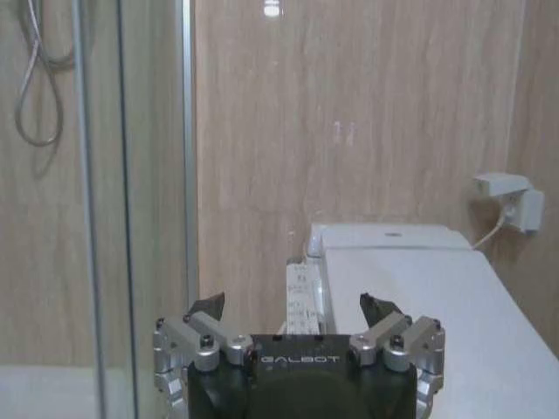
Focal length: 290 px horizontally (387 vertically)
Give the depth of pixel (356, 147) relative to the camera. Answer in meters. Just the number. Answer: 0.953
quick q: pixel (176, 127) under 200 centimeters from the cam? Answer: yes
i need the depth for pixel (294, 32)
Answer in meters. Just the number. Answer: 0.921
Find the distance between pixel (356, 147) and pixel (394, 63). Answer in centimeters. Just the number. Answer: 23.9
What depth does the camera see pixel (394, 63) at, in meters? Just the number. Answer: 0.934
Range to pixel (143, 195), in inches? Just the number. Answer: 29.9
